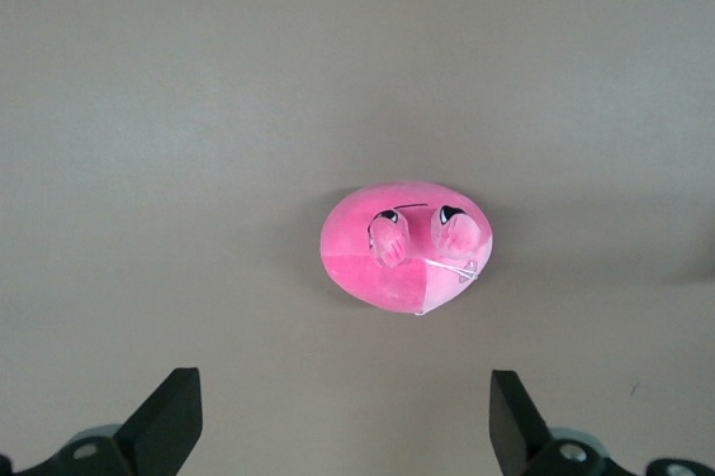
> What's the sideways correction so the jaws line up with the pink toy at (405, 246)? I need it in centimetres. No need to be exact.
4 centimeters to the right.
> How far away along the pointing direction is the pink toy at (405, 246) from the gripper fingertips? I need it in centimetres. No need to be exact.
About 30 centimeters.
